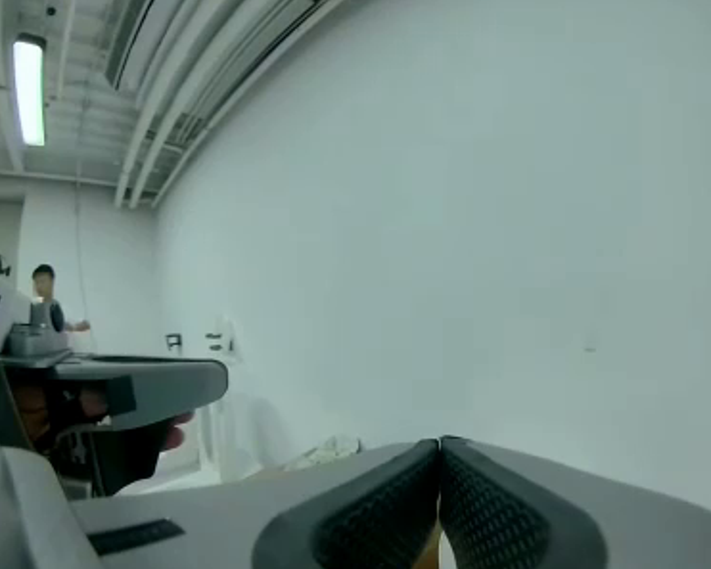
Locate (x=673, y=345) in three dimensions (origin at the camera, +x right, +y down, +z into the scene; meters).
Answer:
(0.637, 0.132, 0.354)

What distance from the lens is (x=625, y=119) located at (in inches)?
16.55

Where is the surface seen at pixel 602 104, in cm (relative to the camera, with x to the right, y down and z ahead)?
(55.5, -45.2, 45.6)

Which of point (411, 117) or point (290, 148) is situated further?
point (290, 148)

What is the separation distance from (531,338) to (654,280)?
0.311 metres

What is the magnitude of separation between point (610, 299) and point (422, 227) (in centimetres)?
53.3

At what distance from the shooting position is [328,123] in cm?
114.0

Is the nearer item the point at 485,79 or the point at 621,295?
the point at 621,295

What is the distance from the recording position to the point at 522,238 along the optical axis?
606 millimetres

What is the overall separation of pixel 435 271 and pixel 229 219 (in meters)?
1.435

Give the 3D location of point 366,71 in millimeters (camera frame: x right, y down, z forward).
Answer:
(0, -834, 1012)

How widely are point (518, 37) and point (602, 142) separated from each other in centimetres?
43.8

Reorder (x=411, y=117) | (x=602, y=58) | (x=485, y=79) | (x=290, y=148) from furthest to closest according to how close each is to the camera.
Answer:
(x=290, y=148), (x=411, y=117), (x=485, y=79), (x=602, y=58)

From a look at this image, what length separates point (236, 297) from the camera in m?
1.638

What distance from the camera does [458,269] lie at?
724mm

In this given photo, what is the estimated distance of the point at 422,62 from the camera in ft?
2.730

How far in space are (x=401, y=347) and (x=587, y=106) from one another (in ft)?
2.749

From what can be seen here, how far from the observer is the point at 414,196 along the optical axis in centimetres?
83.1

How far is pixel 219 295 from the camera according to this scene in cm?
182.0

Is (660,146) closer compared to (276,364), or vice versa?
(660,146)

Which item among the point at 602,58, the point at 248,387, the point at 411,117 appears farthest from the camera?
the point at 248,387

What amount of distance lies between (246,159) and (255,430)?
1.495m

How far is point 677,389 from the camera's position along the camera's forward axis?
1.109 ft
